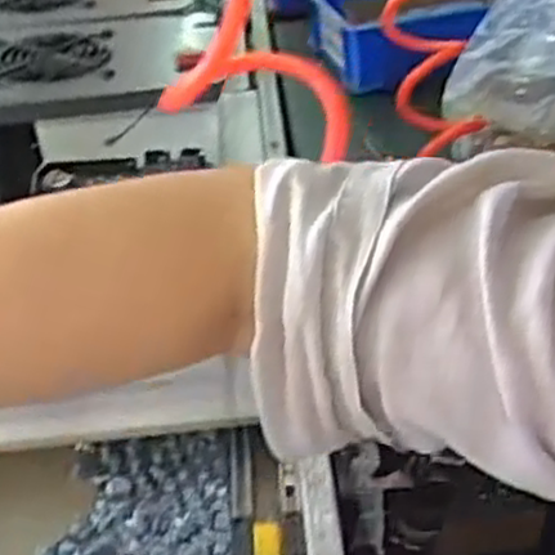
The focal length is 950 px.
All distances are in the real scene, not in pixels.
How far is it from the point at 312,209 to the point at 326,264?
0.076ft

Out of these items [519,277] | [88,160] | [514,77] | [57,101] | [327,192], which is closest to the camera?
[519,277]

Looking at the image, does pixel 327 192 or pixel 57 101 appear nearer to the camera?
pixel 327 192

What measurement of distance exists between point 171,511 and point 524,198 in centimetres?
48.3

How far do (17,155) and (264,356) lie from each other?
727 millimetres

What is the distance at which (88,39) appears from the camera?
71.7cm

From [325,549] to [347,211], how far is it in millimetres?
336

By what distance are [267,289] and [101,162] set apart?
2.359 ft

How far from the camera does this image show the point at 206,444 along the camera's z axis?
2.539 ft

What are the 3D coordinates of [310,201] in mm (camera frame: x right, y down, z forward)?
(11, -25, 316)

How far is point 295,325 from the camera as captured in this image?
30.6 centimetres

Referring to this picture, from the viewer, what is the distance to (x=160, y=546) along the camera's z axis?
68.3cm

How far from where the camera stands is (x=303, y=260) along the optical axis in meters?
0.303

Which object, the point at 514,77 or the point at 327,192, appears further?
the point at 514,77

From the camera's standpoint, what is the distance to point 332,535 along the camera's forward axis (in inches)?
23.12

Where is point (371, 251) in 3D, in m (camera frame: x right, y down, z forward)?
(0.030, -0.008, 0.300)

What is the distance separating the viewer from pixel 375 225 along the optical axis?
1.000 ft

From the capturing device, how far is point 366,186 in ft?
1.040

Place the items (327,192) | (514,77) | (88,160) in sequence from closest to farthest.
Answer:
(327,192)
(514,77)
(88,160)

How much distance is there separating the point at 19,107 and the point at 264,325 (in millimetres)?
395

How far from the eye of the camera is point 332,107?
460mm

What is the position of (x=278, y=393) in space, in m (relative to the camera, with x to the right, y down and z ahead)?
(0.000, 0.039, 0.318)
